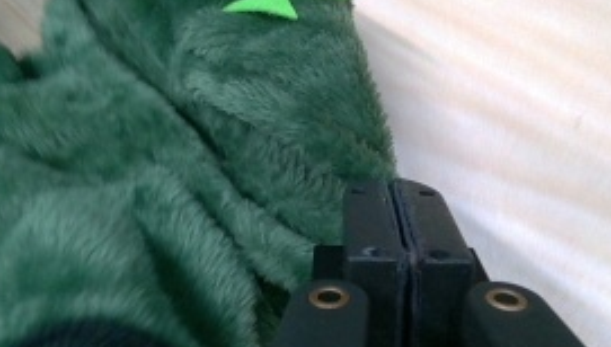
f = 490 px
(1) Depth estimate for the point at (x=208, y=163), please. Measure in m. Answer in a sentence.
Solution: That's 0.12 m.
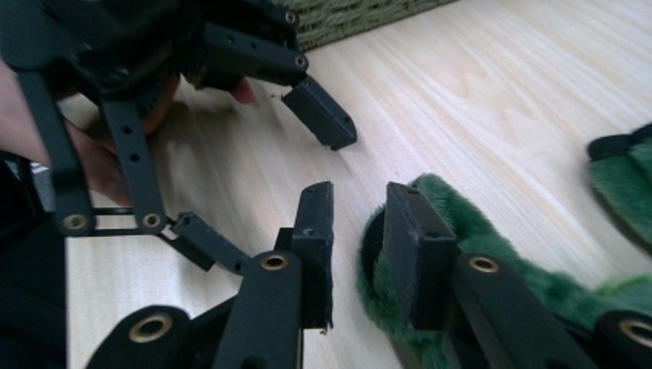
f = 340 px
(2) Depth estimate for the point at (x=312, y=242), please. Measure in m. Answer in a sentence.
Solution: That's 0.07 m.
